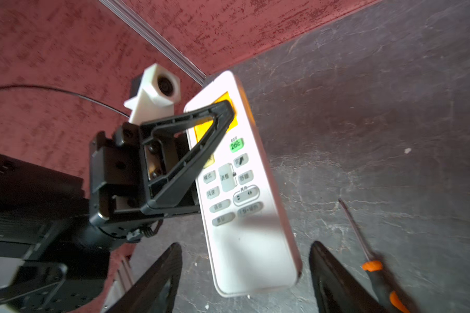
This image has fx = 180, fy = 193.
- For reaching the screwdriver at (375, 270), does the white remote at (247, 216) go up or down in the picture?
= down
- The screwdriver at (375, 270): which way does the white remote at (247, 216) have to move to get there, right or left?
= right
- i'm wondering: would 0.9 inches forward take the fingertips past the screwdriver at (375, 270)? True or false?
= false
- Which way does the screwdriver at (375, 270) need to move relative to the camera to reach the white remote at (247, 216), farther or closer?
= closer
